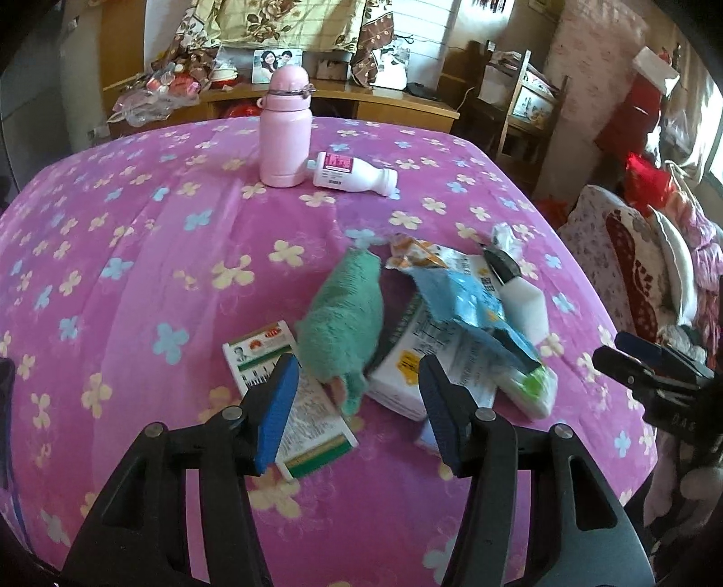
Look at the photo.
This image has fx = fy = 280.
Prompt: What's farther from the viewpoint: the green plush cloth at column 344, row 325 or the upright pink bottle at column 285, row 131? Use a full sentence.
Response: In terms of distance to the camera, between the green plush cloth at column 344, row 325 and the upright pink bottle at column 285, row 131 the larger belongs to the upright pink bottle.

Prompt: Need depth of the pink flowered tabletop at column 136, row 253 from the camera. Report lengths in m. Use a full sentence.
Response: The distance between the lens and the pink flowered tabletop at column 136, row 253 is 0.245 meters.

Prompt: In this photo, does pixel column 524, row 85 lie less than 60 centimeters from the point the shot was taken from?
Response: no

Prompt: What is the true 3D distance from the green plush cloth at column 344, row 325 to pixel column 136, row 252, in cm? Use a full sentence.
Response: The real-world distance between the green plush cloth at column 344, row 325 and pixel column 136, row 252 is approximately 26.8 centimeters.

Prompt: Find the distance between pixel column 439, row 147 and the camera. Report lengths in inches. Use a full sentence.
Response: The z-distance from the camera to pixel column 439, row 147 is 22.6 inches.

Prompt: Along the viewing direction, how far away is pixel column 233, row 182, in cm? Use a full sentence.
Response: Pixel column 233, row 182 has a depth from the camera of 35.2 centimeters.

